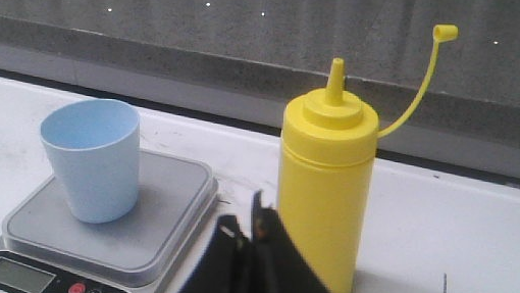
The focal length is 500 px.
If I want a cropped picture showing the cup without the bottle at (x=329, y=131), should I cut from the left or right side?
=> right
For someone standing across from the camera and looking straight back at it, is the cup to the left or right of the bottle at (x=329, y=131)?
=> right
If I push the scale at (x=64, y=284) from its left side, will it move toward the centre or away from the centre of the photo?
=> toward the centre
